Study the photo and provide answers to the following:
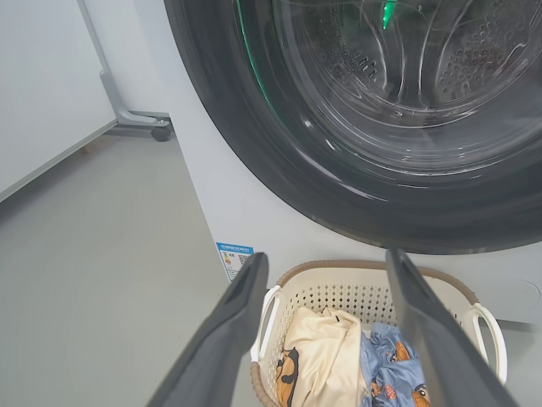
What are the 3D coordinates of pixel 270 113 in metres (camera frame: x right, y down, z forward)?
(0.001, -0.097, 0.344)

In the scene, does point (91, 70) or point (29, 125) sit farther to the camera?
point (91, 70)

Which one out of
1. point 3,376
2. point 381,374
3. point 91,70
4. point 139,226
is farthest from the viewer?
point 91,70

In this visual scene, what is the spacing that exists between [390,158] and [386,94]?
74 millimetres

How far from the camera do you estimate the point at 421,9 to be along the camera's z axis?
0.296 metres

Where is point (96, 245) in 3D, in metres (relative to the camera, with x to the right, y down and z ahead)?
(-0.398, 0.098, 0.762)

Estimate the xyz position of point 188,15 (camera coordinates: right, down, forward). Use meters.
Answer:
(-0.073, -0.171, 0.300)

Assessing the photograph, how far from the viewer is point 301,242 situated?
1.533ft

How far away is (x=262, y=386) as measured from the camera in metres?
0.328

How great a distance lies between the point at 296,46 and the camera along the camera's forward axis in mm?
328

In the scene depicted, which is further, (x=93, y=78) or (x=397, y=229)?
(x=93, y=78)

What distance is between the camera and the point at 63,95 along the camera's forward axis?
1002 millimetres

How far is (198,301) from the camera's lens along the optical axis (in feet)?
1.973

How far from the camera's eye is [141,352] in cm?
53.1

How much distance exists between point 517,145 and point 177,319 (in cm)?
58.4

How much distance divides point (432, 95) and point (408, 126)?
0.043 m

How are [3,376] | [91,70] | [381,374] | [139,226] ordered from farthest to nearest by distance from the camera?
[91,70] > [139,226] > [3,376] > [381,374]

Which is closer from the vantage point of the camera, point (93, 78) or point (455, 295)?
point (455, 295)

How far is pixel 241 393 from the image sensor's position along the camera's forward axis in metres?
0.452

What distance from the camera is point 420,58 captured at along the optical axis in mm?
320

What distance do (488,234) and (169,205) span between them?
2.471ft

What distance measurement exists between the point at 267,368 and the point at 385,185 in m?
0.271

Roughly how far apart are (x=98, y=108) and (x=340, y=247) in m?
1.026
